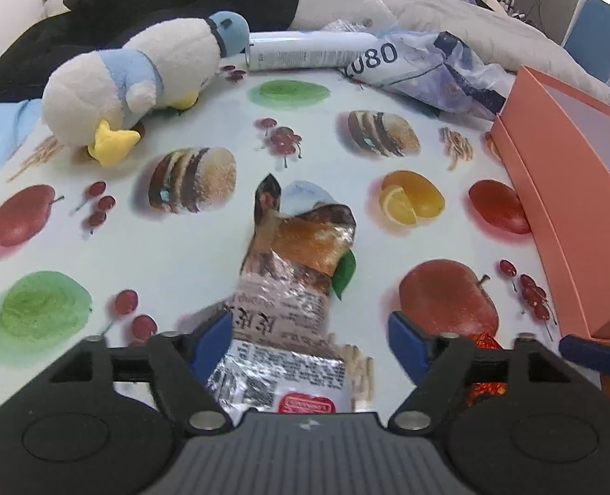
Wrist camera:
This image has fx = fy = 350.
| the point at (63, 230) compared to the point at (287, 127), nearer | point at (63, 230) |
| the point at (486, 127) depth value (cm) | 44.3 |
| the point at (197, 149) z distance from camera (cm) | 34.3 |
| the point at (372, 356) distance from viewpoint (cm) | 22.3 |
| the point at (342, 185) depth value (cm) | 32.7 |
